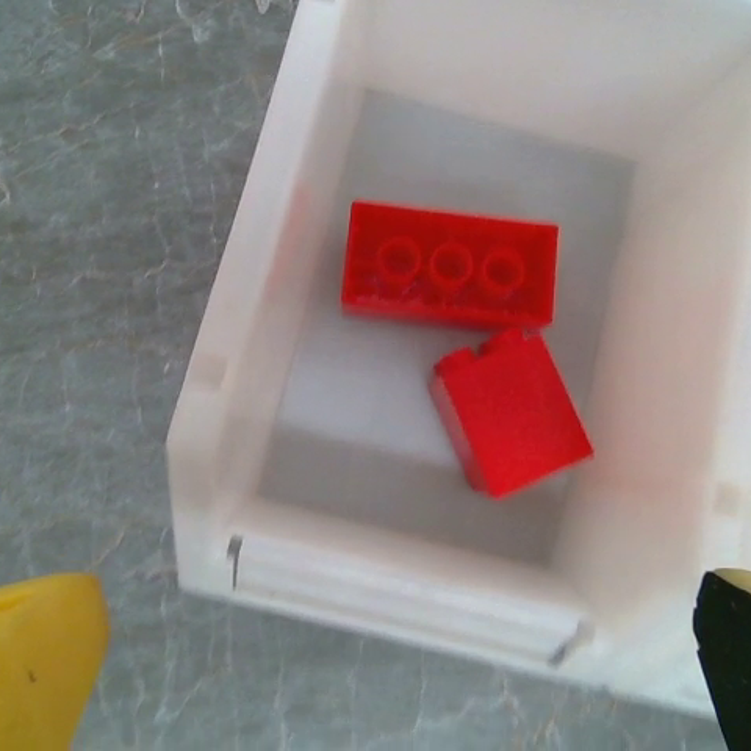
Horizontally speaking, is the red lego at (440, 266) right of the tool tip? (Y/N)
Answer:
Y
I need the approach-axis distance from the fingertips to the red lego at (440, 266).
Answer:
4.6 in
